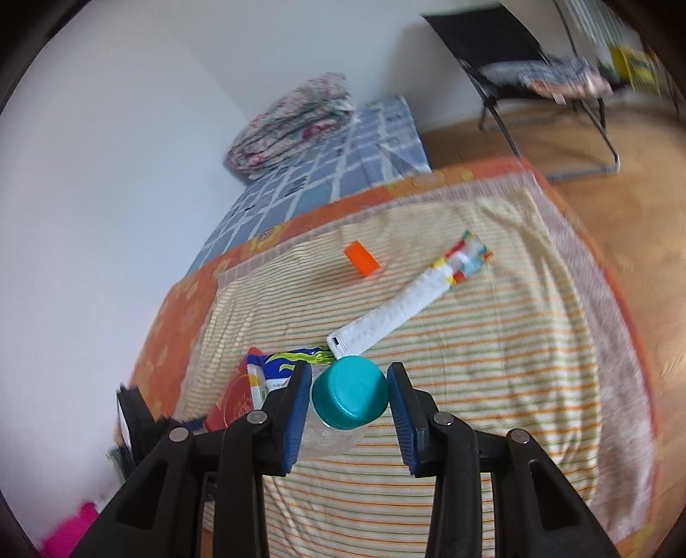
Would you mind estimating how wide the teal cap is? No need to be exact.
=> 3 centimetres
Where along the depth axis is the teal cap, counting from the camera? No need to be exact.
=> 11 centimetres
